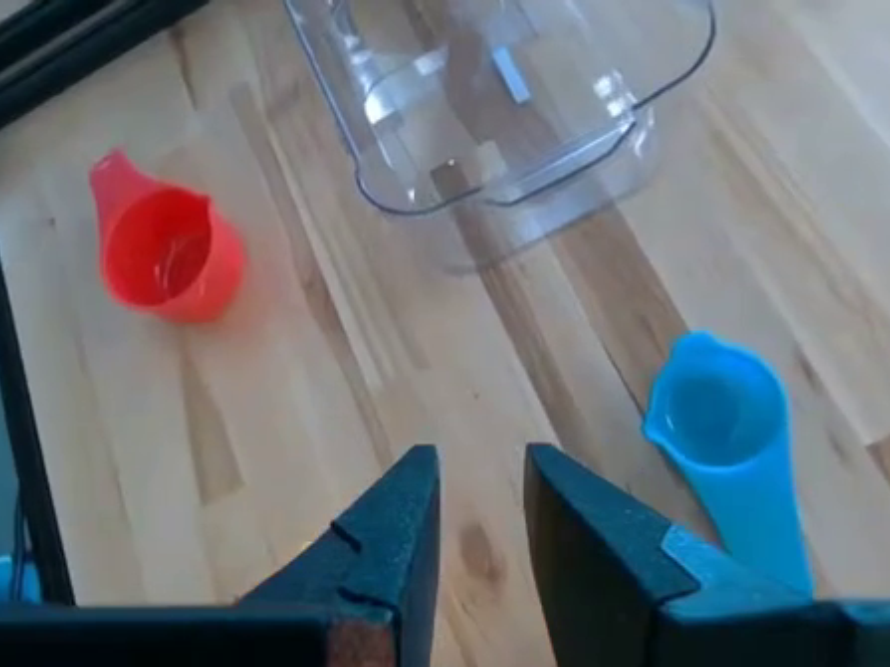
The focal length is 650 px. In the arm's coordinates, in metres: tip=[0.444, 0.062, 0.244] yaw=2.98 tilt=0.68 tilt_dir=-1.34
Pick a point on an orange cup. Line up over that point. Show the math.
Orange cup: pixel (172, 257)
Where the gripper would land: (585, 514)
Error right in the picture ≈ -0.263 m
Error up in the picture ≈ 0.170 m
Picture right, in the arm's axes = (cos(yaw), sin(yaw)) = (cos(2.98), sin(2.98)) = (-0.987, 0.161)
Picture up, in the arm's axes = (-sin(yaw), cos(yaw)) = (-0.161, -0.987)
Move = error right · picture right + error up · picture up = -0.263 · (-0.987, 0.161) + 0.170 · (-0.161, -0.987) = (0.232, -0.210) m
Target = tip + move = (0.444, 0.062) + (0.232, -0.210) = (0.676, -0.148) m
Length of the move = √(0.232² + (-0.210)²) = 0.313 m
Already lined up (within 0.02 m)? 0.313 ≥ 0.02, so no
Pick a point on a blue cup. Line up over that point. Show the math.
Blue cup: pixel (717, 419)
Where the gripper would land: (585, 514)
Error right in the picture ≈ 0.068 m
Error up in the picture ≈ 0.045 m
Picture right, in the arm's axes = (cos(yaw), sin(yaw)) = (cos(2.98), sin(2.98)) = (-0.987, 0.161)
Picture up, in the arm's axes = (-sin(yaw), cos(yaw)) = (-0.161, -0.987)
Move = error right · picture right + error up · picture up = 0.068 · (-0.987, 0.161) + 0.045 · (-0.161, -0.987) = (-0.074, -0.033) m
Target = tip + move = (0.444, 0.062) + (-0.074, -0.033) = (0.370, 0.029) m
Length of the move = √((-0.074)² + (-0.033)²) = 0.081 m
Already lined up (within 0.02 m)? 0.081 ≥ 0.02, so no
